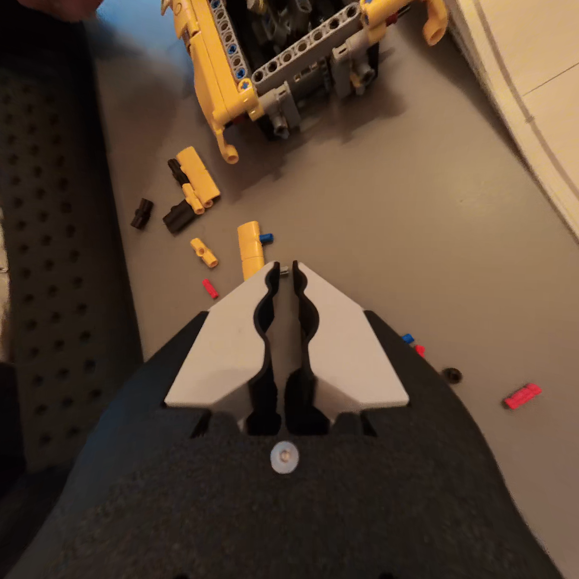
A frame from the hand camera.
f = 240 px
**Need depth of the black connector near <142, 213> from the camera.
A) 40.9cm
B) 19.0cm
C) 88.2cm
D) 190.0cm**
B

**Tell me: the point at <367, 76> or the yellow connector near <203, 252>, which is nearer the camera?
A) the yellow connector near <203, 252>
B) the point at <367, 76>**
B

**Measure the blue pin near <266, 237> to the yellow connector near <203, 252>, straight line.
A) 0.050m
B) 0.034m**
A

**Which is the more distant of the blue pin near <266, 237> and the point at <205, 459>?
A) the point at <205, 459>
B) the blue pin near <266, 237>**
B

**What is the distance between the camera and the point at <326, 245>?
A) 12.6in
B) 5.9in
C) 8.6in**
B

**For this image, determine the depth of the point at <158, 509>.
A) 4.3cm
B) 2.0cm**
A

